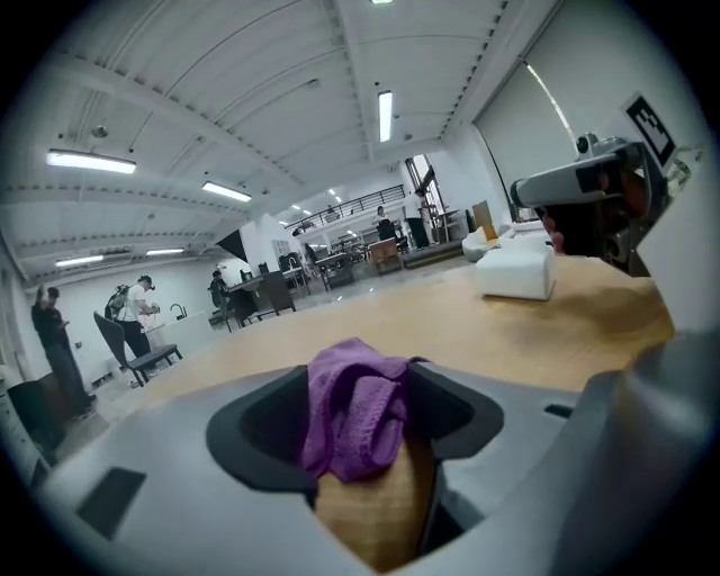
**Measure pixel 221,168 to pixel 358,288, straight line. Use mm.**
I get 3366mm.

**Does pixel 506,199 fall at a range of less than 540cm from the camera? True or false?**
True.

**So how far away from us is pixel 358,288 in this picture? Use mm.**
The camera is 3243mm from pixel 358,288.

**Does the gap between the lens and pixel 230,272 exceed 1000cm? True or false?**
False.

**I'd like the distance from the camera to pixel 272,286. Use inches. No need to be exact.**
I'd say 88in.

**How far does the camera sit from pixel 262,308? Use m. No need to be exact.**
That's 2.42m.

